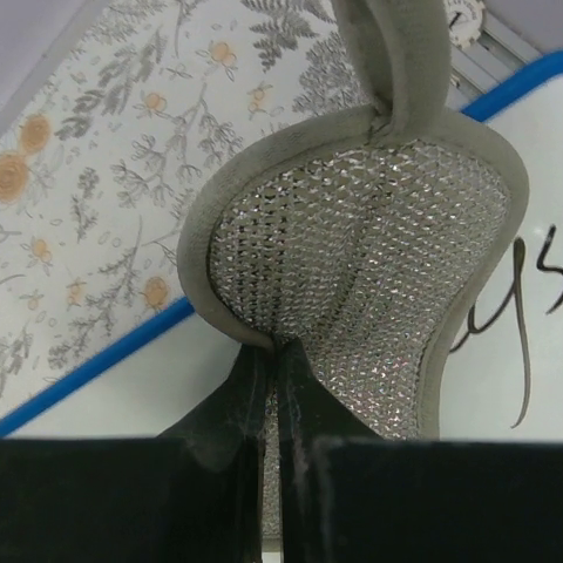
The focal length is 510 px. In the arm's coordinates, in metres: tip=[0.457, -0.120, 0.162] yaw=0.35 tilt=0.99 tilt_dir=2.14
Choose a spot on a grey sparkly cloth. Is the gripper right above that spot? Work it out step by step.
Grey sparkly cloth: pixel (352, 225)
Going straight down, the gripper lands at: (361, 337)
Gap right in the picture ≈ 0.030 m
Gap up in the picture ≈ 0.030 m
Picture right, in the arm's axes = (cos(yaw), sin(yaw)) = (cos(0.35), sin(0.35)) = (0.939, 0.343)
Picture up, in the arm's axes = (-sin(yaw), cos(yaw)) = (-0.343, 0.939)
Move = gap right · picture right + gap up · picture up = 0.030 · (0.939, 0.343) + 0.030 · (-0.343, 0.939) = (0.018, 0.038) m
Goal = tip + move = (0.457, -0.120) + (0.018, 0.038) = (0.475, -0.082) m
Distance to move = √(0.018² + 0.038²) = 0.042 m
Lined up (within 0.02 m)? 0.042 ≥ 0.02, so no
